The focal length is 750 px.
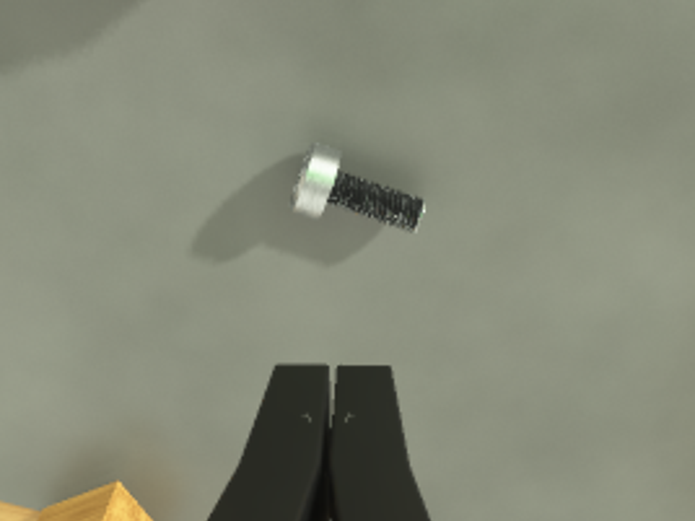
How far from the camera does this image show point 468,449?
25.1 cm

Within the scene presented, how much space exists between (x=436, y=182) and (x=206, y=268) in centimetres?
7.1

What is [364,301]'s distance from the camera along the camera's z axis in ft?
0.735

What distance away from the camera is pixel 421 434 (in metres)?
0.249

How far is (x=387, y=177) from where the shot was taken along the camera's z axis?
205 millimetres

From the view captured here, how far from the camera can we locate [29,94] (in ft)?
0.643

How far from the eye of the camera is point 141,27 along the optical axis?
0.613 ft

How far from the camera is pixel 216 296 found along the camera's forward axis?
8.84 inches

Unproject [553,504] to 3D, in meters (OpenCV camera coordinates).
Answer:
(0.072, 0.085, 0.263)

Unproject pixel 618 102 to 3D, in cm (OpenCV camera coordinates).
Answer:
(7.1, -4.1, 19.3)

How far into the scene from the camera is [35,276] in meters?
0.222

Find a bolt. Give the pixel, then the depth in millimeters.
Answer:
(351, 193), 192 millimeters
